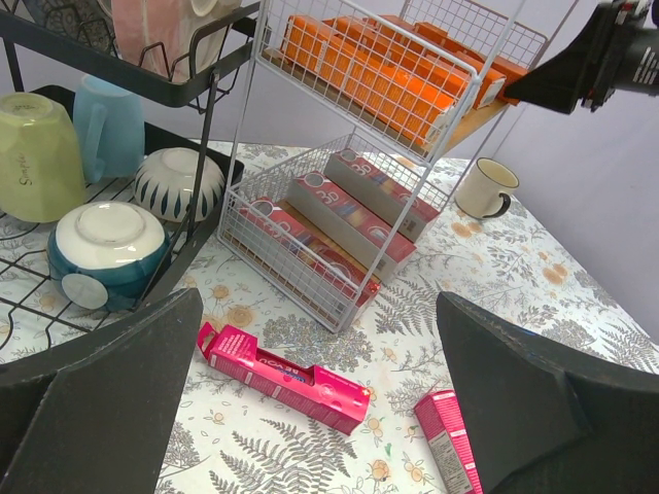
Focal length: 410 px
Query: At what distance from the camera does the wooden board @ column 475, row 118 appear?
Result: 391 millimetres from the camera.
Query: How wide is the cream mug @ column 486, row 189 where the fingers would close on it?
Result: Close to 95 millimetres.
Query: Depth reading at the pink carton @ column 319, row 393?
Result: Roughly 380 millimetres from the viewpoint.
